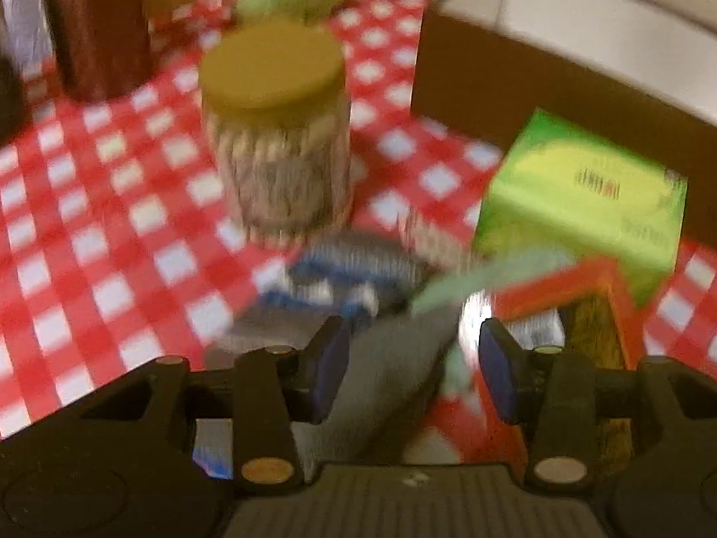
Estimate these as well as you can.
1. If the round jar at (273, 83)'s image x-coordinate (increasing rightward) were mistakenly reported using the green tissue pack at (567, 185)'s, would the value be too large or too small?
too large
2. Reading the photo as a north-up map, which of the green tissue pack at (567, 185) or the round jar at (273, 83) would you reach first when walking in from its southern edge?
the green tissue pack
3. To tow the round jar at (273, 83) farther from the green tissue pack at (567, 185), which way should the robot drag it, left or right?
left
